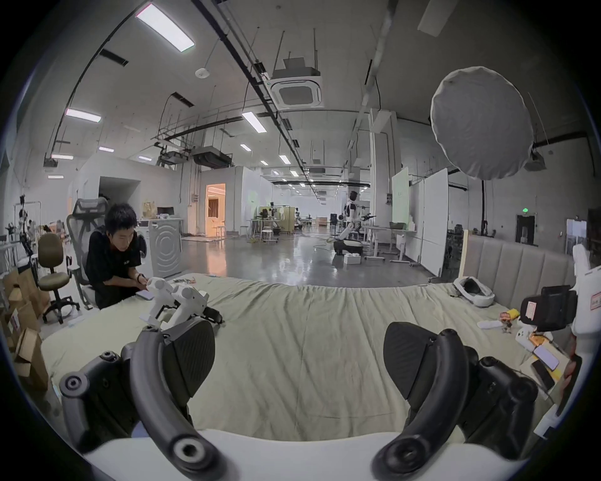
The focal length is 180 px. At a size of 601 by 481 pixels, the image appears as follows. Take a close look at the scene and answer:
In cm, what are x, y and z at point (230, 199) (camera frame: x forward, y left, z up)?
(679.0, 287.0, 170.6)

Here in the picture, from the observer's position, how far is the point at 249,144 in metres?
6.658

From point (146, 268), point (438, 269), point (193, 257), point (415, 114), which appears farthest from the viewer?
point (415, 114)

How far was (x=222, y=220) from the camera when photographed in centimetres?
701.8

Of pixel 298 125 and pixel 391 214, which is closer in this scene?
pixel 391 214

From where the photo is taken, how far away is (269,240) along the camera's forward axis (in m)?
5.763

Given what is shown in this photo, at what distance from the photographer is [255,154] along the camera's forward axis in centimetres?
712.9

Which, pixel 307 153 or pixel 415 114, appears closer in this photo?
pixel 415 114

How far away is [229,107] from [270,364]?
6106mm

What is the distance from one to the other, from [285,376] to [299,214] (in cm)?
704.5

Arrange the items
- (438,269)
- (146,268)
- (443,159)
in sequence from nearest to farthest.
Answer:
1. (146,268)
2. (438,269)
3. (443,159)

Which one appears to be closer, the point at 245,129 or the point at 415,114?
the point at 415,114

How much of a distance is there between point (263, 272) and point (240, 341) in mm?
2505

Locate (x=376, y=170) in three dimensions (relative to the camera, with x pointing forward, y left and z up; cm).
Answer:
(538.0, -256.8, 241.4)

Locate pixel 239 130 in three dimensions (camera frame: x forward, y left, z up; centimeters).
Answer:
(590.7, 239.7, 441.2)

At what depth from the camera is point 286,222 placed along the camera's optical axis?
7.018 meters

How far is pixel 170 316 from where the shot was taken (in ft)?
1.801

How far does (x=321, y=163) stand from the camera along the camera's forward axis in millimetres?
7351

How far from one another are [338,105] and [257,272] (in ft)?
18.715

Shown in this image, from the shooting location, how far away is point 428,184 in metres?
2.673

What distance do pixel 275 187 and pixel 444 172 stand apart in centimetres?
646.5

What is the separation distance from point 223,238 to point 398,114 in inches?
310.75

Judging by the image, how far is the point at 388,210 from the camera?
529.3 centimetres
